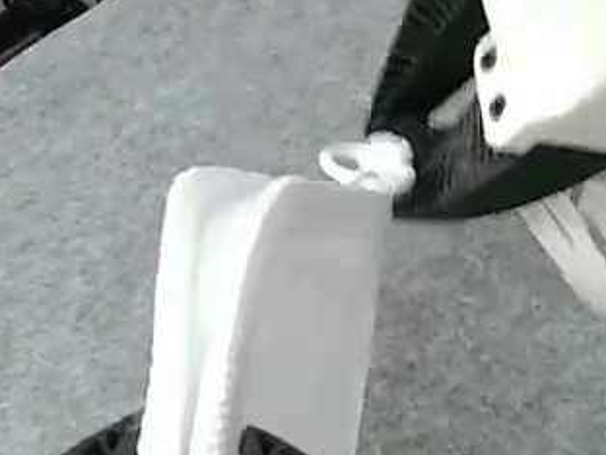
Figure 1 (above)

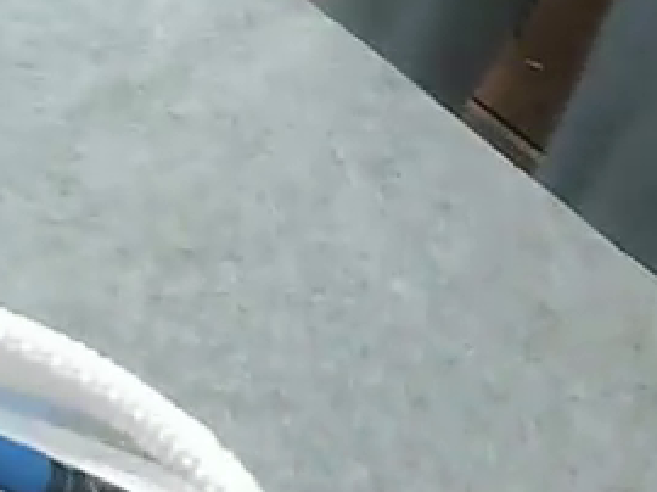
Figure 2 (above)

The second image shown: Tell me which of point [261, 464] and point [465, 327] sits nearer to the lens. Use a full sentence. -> Of point [261, 464] and point [465, 327], nearest the camera position is point [261, 464].
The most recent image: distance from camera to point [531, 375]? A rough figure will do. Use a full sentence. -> The depth at point [531, 375] is 0.49 m.
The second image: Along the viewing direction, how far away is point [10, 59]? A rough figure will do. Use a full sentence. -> In camera coordinates, point [10, 59] has a depth of 0.51 m.
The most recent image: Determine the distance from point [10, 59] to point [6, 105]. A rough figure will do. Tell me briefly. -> Straight-line distance, point [10, 59] to point [6, 105]: 0.03 m.
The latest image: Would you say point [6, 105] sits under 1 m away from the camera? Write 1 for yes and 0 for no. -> 1
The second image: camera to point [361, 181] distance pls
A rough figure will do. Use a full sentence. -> Point [361, 181] is at a depth of 0.53 m.
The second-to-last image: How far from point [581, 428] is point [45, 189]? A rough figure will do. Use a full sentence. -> A string stretched from point [45, 189] to point [581, 428] would measure 0.33 m.
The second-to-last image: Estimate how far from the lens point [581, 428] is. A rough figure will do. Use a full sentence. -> Judging by eye, point [581, 428] is 0.37 m from the camera.
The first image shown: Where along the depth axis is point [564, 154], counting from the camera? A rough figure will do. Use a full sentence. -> Point [564, 154] is at a depth of 0.20 m.
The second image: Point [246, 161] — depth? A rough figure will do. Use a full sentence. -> The distance from the camera to point [246, 161] is 0.52 m.
